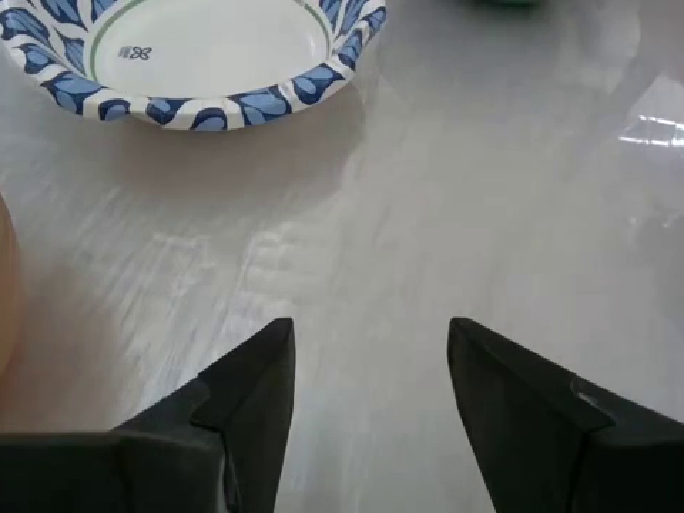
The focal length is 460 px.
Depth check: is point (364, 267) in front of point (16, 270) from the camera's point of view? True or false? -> False.
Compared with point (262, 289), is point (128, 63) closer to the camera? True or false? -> False.
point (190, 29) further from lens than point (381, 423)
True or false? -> True.
